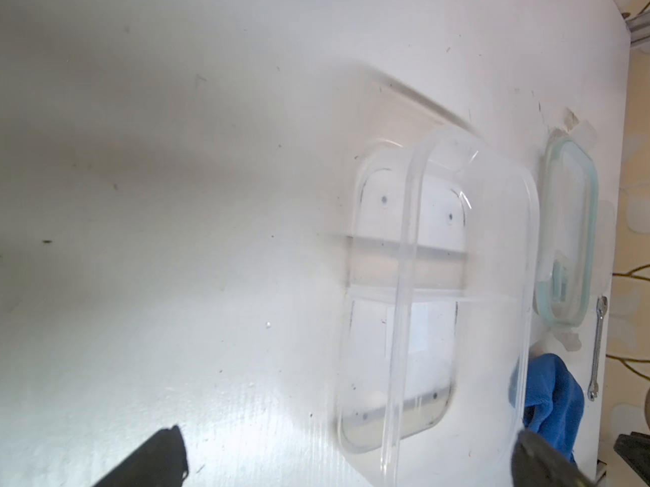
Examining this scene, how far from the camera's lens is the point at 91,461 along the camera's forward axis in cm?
13.3

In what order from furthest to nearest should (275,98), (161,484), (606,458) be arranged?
(606,458) > (275,98) > (161,484)

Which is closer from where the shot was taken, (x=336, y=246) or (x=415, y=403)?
(x=336, y=246)

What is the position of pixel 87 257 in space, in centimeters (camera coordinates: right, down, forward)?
(-8.9, 0.5, 13.2)

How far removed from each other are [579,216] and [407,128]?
13.80 inches

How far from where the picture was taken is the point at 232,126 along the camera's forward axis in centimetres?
16.3

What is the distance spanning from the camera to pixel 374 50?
21.2 cm

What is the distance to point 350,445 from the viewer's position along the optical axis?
20.8cm

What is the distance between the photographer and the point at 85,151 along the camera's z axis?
131 mm

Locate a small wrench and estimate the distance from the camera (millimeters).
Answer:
(597, 350), 488 millimeters

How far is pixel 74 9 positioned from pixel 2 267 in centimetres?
8.9

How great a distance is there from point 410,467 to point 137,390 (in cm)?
20.2

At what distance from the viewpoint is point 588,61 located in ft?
1.396

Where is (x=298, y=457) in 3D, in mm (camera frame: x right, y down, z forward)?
(-15, 114, 186)

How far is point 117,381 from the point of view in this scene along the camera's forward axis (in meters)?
0.138

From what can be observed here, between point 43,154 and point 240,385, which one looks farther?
point 240,385

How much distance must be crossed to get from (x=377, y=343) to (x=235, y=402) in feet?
0.315

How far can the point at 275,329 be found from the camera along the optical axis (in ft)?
0.580
